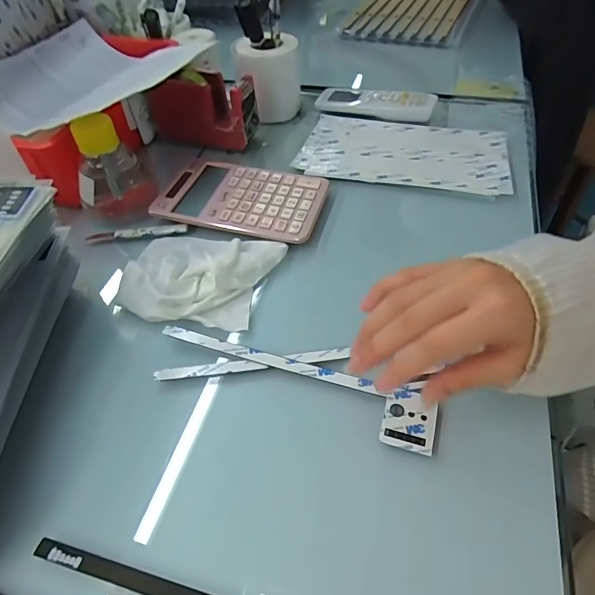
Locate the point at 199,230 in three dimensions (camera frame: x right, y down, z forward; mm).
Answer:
(-103, -71, 462)

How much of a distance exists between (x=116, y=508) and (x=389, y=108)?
0.537 meters

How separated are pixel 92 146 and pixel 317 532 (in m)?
0.411

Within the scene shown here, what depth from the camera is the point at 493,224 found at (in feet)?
1.620

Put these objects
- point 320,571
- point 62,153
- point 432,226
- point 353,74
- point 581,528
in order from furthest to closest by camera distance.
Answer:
1. point 353,74
2. point 432,226
3. point 62,153
4. point 581,528
5. point 320,571

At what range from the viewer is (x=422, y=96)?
1.881ft

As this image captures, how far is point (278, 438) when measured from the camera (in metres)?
0.334

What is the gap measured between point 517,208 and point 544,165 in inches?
42.55

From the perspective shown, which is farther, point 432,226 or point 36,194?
point 432,226

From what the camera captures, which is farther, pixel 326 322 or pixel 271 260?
pixel 326 322

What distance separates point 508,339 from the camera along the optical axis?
24.9 centimetres

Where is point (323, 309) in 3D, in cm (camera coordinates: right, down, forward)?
(3.2, 1.5, 53.8)

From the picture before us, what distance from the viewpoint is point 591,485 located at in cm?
34.1

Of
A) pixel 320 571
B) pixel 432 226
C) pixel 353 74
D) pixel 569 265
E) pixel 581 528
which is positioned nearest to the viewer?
pixel 569 265

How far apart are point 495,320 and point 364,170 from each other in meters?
0.314

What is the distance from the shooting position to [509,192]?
1.534 ft

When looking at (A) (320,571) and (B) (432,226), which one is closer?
(A) (320,571)

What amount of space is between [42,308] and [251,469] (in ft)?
0.692

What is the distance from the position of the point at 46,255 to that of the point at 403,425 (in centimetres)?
32.2

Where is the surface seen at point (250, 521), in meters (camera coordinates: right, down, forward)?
(-0.034, 0.159, 0.314)

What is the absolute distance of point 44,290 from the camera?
36.5 cm

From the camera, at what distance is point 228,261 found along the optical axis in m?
0.405

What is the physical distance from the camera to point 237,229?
450 mm
